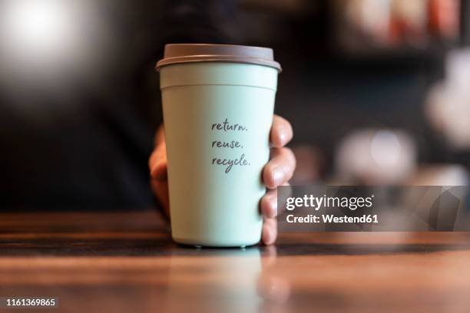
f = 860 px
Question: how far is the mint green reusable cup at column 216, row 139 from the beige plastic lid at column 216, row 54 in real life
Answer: 0.061 m

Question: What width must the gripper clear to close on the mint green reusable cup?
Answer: Probably around 0.074 m.

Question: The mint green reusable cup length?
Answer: Estimated 0.146 m.

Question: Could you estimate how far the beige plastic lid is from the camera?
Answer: Approximately 0.614 m.

